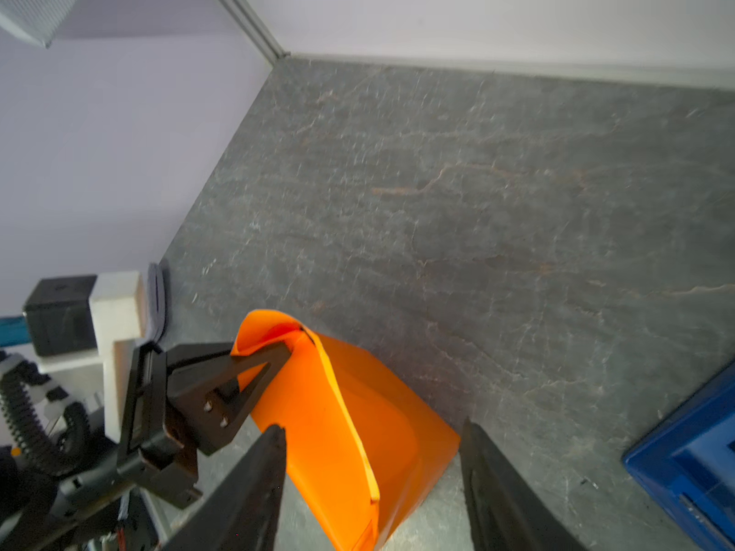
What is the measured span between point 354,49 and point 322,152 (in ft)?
0.617

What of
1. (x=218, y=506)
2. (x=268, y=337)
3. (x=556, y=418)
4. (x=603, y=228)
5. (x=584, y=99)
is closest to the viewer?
(x=218, y=506)

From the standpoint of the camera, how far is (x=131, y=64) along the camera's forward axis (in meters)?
0.529

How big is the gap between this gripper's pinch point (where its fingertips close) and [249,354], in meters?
0.163

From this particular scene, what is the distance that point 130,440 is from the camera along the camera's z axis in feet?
0.613

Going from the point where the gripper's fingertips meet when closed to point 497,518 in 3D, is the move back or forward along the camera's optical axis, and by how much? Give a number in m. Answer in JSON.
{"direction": "back", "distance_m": 0.026}

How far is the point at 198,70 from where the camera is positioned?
0.595 m

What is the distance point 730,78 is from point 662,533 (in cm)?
36.5

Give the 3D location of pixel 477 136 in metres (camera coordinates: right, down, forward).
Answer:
(0.136, -0.162, 0.376)

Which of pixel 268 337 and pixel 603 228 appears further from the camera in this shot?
pixel 603 228

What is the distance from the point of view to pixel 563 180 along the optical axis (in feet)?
1.031

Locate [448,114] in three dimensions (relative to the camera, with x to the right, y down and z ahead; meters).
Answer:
(0.108, -0.203, 0.406)

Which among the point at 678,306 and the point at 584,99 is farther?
the point at 584,99

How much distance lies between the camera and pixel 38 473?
0.633 ft

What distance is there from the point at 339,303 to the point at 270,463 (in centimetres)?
32.1

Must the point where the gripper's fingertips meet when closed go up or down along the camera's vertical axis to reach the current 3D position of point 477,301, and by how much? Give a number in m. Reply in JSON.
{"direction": "up", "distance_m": 0.023}

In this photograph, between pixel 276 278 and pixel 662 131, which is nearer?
pixel 662 131

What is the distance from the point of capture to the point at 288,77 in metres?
0.618

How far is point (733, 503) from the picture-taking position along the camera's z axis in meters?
0.170

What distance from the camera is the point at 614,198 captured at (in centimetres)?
28.9

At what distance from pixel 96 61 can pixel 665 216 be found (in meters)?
0.793

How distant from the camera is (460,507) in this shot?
28.1 cm

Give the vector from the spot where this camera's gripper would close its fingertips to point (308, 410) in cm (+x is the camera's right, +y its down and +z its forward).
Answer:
(-4.5, 4.8, 14.2)

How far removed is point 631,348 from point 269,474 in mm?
299

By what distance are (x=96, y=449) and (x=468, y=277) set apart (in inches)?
12.88

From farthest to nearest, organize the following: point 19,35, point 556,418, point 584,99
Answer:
1. point 19,35
2. point 584,99
3. point 556,418

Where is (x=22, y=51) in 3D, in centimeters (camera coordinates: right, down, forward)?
(-50.2, -30.6, 44.7)
